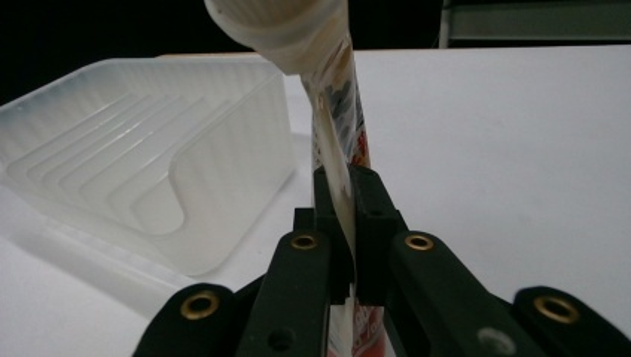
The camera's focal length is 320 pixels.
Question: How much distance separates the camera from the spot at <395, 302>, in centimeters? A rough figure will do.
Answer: 7 centimeters, roughly.

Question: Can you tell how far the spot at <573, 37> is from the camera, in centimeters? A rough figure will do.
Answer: It's about 131 centimeters away.

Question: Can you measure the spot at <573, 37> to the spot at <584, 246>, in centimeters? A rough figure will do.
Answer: Estimated: 157 centimeters.

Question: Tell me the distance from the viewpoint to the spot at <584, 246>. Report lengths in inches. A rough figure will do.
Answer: Looks like 7 inches.

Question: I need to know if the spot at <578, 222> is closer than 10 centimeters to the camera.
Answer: no

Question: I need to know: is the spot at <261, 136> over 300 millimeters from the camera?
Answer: no

